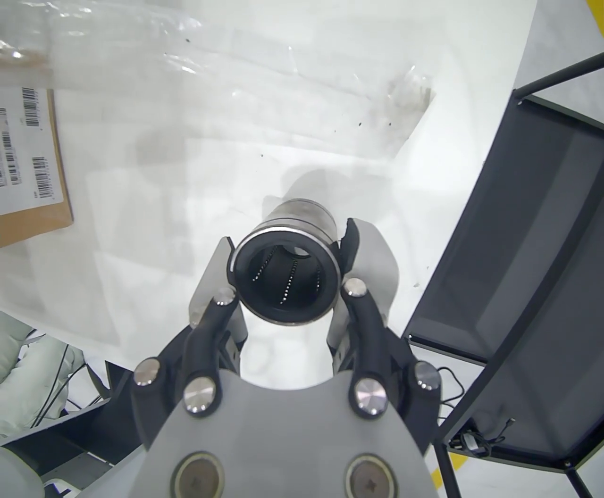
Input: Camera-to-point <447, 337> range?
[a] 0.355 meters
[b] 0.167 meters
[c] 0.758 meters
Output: c
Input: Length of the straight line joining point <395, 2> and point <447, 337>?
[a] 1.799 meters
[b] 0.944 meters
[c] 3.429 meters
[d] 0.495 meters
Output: b
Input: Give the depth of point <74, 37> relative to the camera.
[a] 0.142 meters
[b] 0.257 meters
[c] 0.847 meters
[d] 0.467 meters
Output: a
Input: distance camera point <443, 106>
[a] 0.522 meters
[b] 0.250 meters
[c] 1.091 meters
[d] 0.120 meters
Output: d
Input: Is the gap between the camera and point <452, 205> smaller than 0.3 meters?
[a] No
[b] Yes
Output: b
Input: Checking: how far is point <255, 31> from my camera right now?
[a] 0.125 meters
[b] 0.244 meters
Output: a
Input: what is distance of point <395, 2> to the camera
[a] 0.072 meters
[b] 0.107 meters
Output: b
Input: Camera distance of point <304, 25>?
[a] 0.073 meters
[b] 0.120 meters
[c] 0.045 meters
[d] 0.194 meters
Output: b
